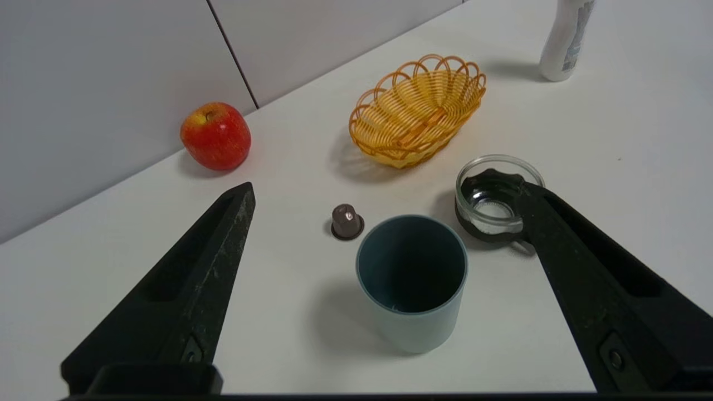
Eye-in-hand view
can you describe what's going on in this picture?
a dark gripper is reaching over a white table with a handful of things spread out on it. there's some fruit, a woven container, a cup, a clear glass dish and a few other small items. a pale panel runs along the back left.
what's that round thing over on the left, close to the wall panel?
it's a red apple.
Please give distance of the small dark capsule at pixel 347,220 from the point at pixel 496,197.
About 0.151m.
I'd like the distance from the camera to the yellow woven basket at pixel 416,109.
About 0.449m.
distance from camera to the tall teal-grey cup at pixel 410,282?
About 0.313m.
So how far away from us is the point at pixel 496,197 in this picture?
About 0.359m.
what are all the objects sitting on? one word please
table
